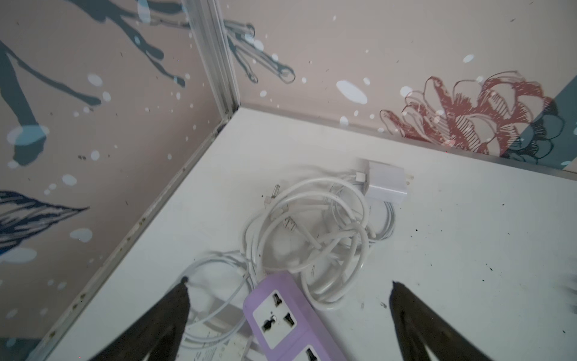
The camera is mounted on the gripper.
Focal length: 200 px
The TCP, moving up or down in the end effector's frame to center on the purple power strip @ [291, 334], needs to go 112 millimeters down.
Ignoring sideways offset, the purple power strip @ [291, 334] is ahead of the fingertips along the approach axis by 40 millimeters.
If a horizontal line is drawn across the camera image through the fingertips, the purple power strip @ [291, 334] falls below it.
